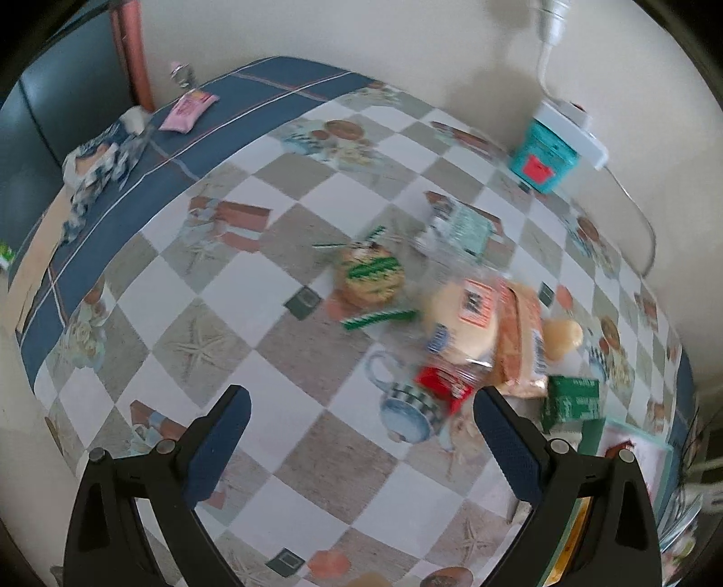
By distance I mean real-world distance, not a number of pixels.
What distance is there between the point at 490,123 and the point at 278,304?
0.422 m

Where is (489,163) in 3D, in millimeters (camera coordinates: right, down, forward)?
(180, -205, 318)

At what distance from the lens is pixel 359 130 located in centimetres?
29.9

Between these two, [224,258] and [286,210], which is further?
[286,210]

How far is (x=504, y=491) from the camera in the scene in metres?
0.172

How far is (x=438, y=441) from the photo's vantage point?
0.183m

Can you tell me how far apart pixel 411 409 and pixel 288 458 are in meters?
0.094

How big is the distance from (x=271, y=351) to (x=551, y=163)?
0.397 m

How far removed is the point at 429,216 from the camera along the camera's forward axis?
25.8 cm

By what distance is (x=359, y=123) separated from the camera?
305 mm

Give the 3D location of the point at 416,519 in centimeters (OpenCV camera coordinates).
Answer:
(4.2, 15.4, 15.9)

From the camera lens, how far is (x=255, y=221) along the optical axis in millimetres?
228

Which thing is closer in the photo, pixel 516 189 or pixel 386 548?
pixel 386 548

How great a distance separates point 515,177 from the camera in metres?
0.320

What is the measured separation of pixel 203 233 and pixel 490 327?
249 mm

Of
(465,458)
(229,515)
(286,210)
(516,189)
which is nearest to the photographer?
(229,515)

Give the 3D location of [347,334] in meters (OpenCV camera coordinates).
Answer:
(-0.009, 0.018, 0.204)

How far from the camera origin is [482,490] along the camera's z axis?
0.171m

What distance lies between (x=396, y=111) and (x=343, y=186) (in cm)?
20.1

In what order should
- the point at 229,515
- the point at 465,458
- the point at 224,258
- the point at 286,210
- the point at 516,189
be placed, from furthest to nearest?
the point at 516,189
the point at 286,210
the point at 224,258
the point at 465,458
the point at 229,515

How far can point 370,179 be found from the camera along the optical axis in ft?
0.870

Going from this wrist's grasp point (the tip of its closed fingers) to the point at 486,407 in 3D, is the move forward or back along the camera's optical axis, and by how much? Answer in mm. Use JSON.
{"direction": "back", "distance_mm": 35}

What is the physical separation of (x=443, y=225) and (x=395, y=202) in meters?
0.063

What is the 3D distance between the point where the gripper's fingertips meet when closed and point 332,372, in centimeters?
6.5

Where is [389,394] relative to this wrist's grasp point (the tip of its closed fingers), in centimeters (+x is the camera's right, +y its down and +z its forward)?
(2.1, 2.5, 6.1)

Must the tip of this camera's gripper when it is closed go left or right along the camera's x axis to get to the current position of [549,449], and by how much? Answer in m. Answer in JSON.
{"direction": "right", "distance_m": 0.057}
